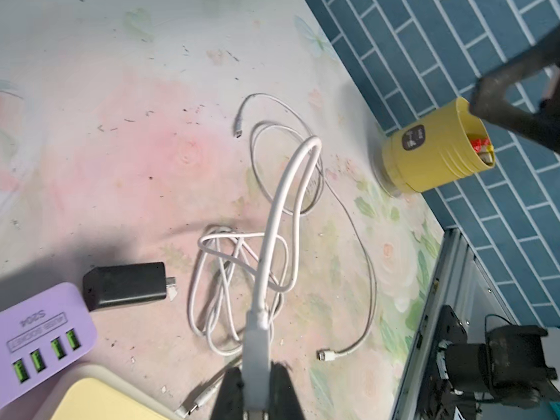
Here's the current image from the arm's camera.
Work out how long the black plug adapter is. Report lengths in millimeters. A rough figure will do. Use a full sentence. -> The span of the black plug adapter along its longest direction is 60 mm.
